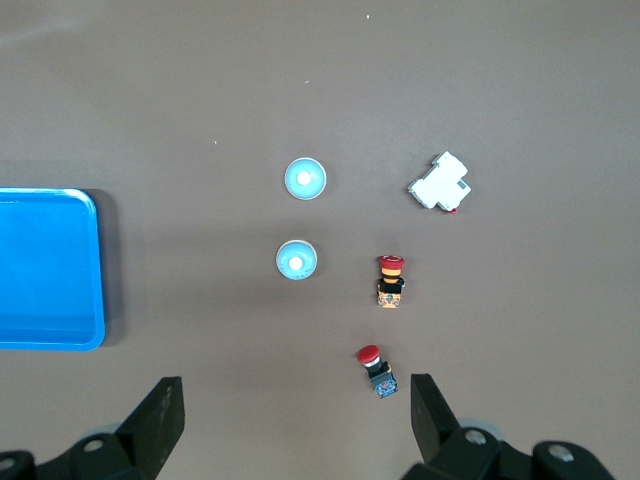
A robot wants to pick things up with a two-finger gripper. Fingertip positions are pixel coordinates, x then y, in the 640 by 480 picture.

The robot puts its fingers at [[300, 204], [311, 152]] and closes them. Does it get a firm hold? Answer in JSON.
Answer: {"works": true}

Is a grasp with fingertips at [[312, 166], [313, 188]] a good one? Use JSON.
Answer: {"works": false, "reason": "too_narrow"}

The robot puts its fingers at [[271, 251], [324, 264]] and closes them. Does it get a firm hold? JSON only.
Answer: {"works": true}

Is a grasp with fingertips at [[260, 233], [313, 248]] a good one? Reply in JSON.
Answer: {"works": false, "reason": "finger_hits_object"}

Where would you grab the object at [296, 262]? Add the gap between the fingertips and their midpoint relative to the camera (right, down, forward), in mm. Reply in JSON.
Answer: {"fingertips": [[275, 245], [320, 270]], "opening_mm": 80, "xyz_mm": [-38, 26, 611]}

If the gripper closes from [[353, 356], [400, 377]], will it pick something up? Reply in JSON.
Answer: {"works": true}

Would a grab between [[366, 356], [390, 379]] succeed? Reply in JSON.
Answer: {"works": false, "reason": "too_narrow"}

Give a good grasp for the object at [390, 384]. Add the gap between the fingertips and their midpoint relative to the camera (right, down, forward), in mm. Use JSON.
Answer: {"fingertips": [[363, 375], [394, 359]], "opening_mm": 58, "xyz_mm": [92, 207, 634]}

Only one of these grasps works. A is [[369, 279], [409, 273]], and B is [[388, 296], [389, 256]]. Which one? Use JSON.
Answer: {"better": "A", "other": "finger_hits_object"}

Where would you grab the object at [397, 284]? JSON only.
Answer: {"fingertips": [[372, 279], [408, 280]]}

